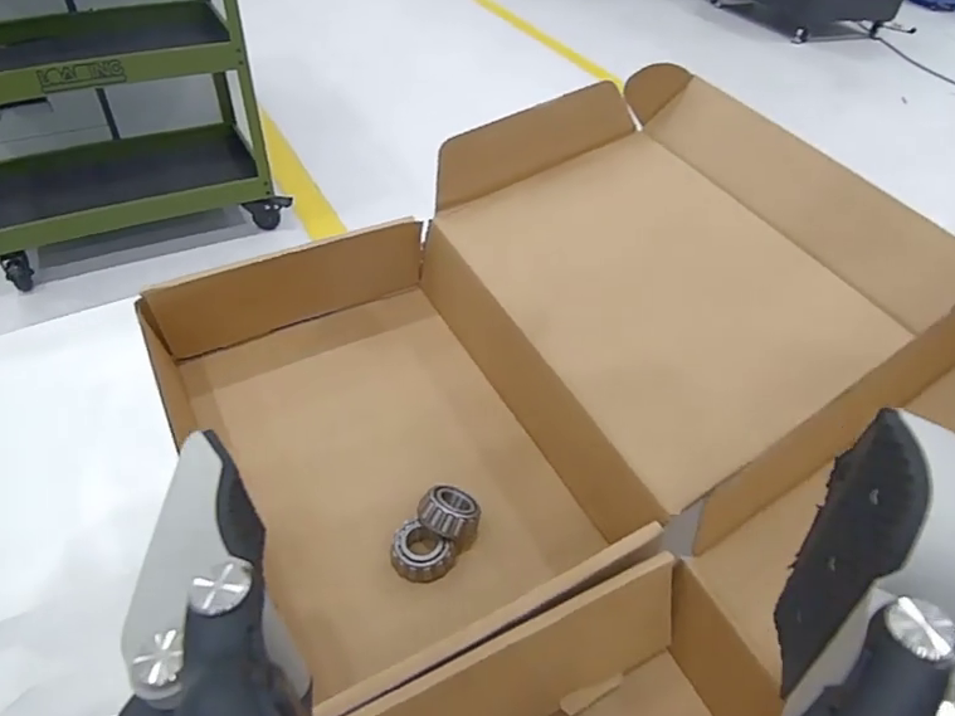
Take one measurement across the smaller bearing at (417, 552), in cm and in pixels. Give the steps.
Actual size ≈ 3.6 cm
Endpoints: (394, 537), (445, 572)
Apparent size = √((445 - 394)² + (572 - 537)²) = 62 px
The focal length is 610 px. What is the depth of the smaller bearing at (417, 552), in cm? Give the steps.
Distance from the camera = focal length · actual size / apparent size = 610 · 3.6 / 62 = 35.4 cm
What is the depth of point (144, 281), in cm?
141.6
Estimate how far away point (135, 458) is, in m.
0.400
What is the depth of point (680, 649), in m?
0.327
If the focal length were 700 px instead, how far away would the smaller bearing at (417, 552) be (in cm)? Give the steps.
Distance from the camera = focal length · actual size / apparent size = 700 · 3.6 / 62 = 40.6 cm
